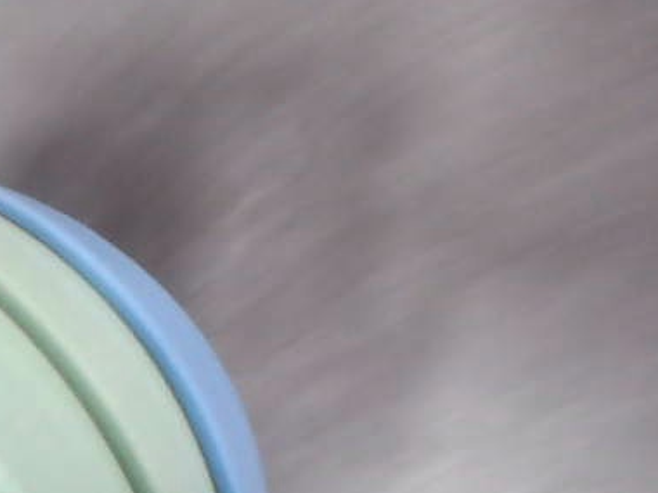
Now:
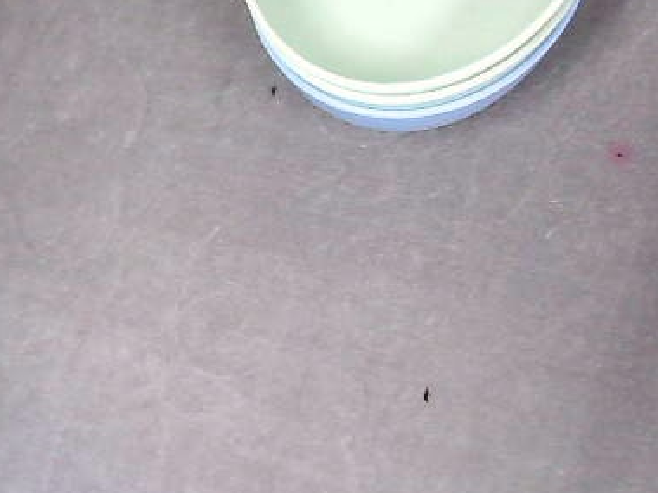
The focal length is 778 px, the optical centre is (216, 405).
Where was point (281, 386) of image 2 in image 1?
out of view
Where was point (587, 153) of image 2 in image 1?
out of view
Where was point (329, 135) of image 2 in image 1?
[327, 465]
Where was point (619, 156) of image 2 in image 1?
out of view
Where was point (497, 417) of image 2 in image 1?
out of view
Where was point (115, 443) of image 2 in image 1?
out of view
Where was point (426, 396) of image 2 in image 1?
out of view
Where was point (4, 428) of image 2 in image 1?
out of view
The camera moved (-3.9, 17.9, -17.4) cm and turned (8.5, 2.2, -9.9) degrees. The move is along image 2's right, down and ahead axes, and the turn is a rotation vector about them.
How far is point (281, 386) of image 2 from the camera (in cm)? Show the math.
Same point in image 1: out of view, so can't triangulate
Depth ≈ 36.9 cm
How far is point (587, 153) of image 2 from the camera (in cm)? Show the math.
Same point in image 1: out of view, so can't triangulate
Depth ≈ 34.6 cm
